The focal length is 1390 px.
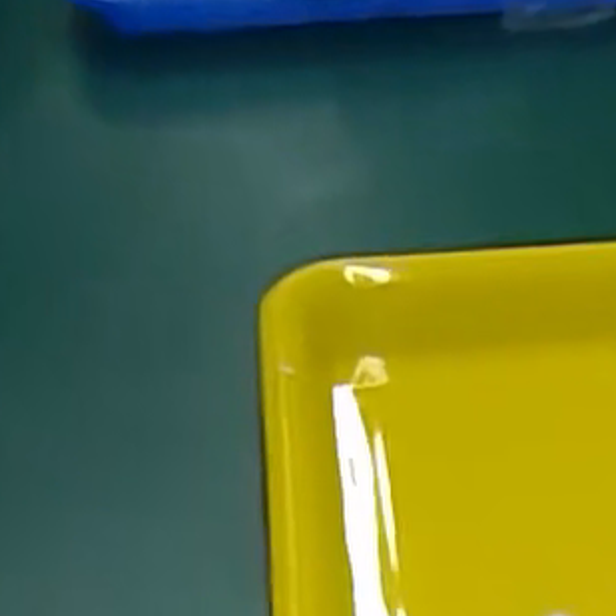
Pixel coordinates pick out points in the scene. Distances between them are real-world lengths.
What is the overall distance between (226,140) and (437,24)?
12.4 cm

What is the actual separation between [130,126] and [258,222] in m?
0.075

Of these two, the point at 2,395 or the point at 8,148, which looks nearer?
the point at 8,148

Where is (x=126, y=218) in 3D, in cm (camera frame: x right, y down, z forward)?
(-9.2, -4.5, 71.2)

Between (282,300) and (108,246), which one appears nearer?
(282,300)

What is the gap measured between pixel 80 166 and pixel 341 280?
0.265 metres

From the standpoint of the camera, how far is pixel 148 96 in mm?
656

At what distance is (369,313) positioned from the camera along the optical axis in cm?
48.2

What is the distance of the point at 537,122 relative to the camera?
0.667 metres

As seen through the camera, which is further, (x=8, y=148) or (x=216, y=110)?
(x=8, y=148)

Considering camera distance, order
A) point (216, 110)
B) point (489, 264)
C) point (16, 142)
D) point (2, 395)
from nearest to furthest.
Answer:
point (489, 264) < point (216, 110) < point (16, 142) < point (2, 395)

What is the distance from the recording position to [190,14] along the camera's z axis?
68.7cm

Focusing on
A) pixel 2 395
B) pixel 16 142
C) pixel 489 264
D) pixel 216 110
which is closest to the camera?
pixel 489 264

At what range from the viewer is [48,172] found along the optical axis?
0.716 metres

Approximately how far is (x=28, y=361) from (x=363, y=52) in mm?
277

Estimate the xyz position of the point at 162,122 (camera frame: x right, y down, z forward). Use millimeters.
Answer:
(-67, -85, 648)

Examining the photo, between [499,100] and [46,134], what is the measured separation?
22.2 centimetres

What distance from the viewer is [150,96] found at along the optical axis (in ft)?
2.150

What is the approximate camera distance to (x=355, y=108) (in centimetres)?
64.8

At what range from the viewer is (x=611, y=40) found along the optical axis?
2.232ft

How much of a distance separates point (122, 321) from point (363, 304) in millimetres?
311

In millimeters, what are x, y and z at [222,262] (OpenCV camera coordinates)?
(-44, -23, 709)

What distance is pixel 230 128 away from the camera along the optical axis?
638 mm
